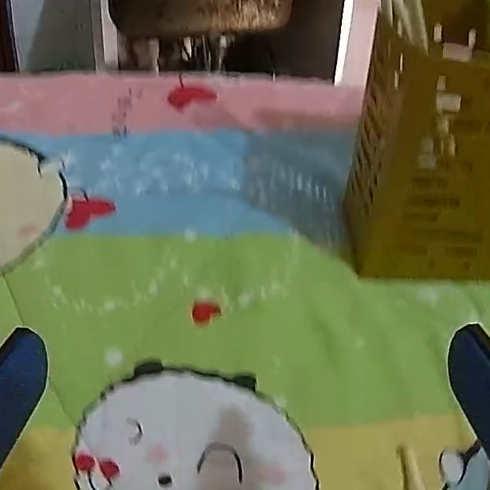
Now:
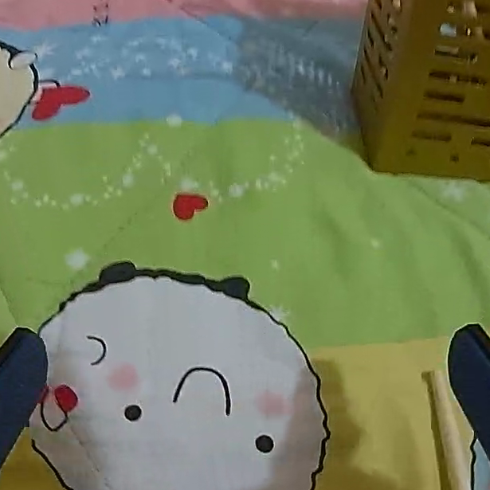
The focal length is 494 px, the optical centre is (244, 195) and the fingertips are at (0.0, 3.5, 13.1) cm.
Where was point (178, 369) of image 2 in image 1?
[199, 446]
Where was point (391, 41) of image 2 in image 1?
[376, 172]
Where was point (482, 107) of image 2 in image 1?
[454, 221]
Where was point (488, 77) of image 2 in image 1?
[459, 198]
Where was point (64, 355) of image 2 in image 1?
[106, 435]
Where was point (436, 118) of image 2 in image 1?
[414, 233]
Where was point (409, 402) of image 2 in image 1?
[385, 471]
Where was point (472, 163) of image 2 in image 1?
[446, 268]
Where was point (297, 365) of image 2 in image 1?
[295, 443]
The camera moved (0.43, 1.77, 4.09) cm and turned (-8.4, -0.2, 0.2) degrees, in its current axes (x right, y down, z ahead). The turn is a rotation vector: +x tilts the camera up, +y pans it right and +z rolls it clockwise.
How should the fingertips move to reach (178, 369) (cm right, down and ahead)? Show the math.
In image 1: (199, 446)
Lens distortion: significant, but it mostly cancels in the depth
With the camera's turn undone = (199, 446) rotated by (8.4, 0.2, -0.2) degrees = (204, 361)
Shift in x = 204 - 178 = 26 px
Pixels from centre = 204 - 244 = -40 px
Depth = (focal length · move right - pixels from centre · move ahead) / shift = (494 · 0.43 - (-40) · 4.09) / 26 = (212.42 - (-163.6)) / 26 = 376.02 / 26 = 14.5 cm
Right of the camera ≈ -2.1 cm
Down from the camera ≈ 5.4 cm
From the fingertips = (right, down, depth) - fingertips = (-2.1, 5.4, 14.5) - (0.0, 3.5, 13.1) = (-2.1, 1.9, 1.4) cm
Would closing now pinch that exact spot? no
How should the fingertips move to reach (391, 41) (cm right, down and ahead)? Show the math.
In image 1: (376, 172)
Lens distortion: too large to triangulate
Estimated depth ≈ 19.6 cm
Right of the camera ≈ 6.2 cm
Down from the camera ≈ -6.5 cm
From the fingertips = (right, down, depth) - fingertips = (6.2, -6.5, 19.6) - (0.0, 3.5, 13.1) = (6.2, -10.0, 6.5) cm
Would closing now pinch that exact spot? no
